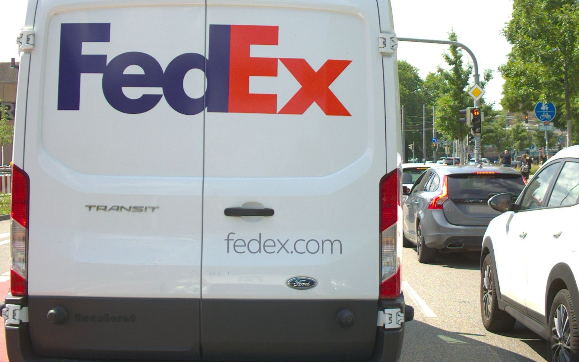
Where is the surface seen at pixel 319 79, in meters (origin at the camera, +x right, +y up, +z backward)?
(0.15, 0.47, -4.99)

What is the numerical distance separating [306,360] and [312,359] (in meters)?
0.03

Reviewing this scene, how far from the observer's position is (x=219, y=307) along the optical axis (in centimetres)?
488

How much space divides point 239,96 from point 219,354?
121cm

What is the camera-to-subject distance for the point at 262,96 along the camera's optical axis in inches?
194

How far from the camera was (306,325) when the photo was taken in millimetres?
4868

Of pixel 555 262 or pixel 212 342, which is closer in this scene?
pixel 212 342

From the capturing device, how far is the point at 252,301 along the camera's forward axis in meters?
4.85

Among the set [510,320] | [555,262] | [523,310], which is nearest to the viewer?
[555,262]

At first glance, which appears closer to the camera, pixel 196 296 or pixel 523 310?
pixel 196 296

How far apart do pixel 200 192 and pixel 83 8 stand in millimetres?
1069

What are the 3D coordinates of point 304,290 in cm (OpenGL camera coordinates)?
(8, -54, -493)

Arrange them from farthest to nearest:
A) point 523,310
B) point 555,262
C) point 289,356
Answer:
point 523,310 > point 555,262 > point 289,356

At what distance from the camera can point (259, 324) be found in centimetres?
485

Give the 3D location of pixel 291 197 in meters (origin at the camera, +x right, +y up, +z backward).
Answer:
(0.02, -0.09, -4.91)

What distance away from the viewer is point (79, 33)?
4993 millimetres

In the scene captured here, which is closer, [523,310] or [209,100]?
[209,100]

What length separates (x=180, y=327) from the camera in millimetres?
4860

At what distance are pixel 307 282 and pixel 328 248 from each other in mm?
190

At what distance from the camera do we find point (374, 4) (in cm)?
502

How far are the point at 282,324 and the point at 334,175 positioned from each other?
0.75 metres

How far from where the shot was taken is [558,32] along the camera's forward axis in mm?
19750

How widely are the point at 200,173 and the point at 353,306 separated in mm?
965
